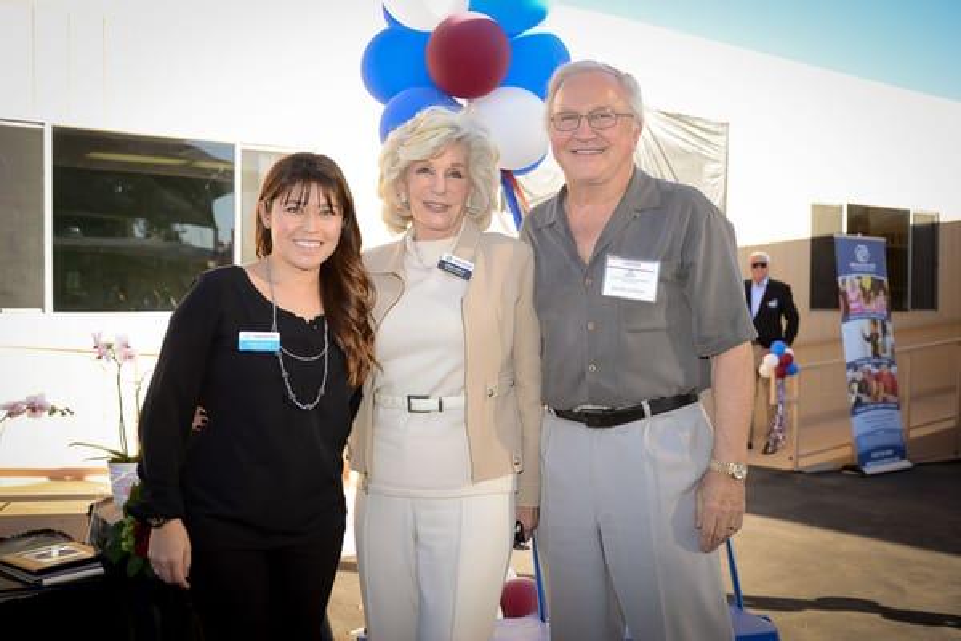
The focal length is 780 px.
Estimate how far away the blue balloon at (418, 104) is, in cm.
330.9
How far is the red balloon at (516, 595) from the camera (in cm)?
333.8
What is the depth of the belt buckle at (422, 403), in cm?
189.9
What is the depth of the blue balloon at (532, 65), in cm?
353.5
